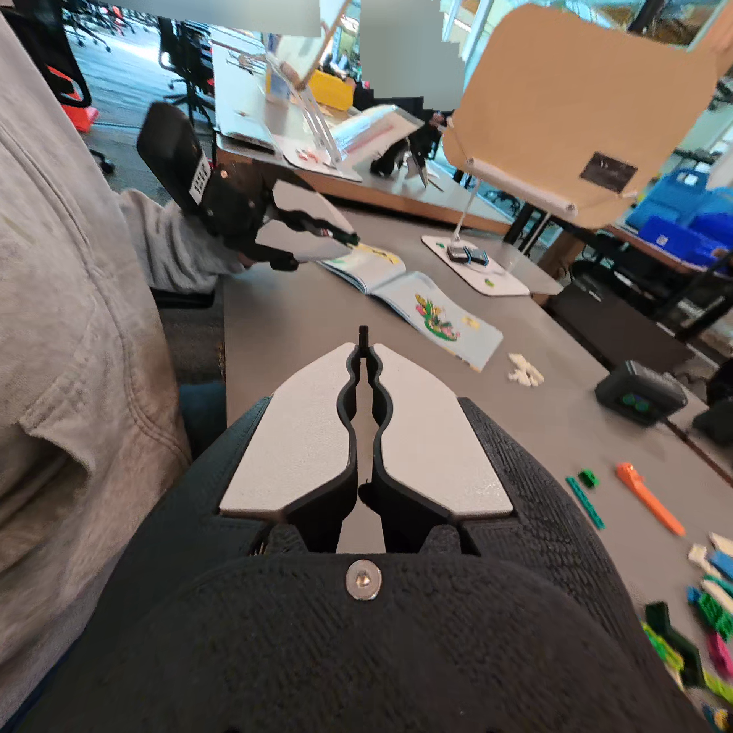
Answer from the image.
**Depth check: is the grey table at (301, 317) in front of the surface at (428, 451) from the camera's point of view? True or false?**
false

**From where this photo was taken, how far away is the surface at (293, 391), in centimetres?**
9.7 centimetres

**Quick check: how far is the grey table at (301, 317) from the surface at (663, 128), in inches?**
24.0 inches

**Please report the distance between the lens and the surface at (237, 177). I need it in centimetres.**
29.3 centimetres

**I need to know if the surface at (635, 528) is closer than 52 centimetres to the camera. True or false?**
true

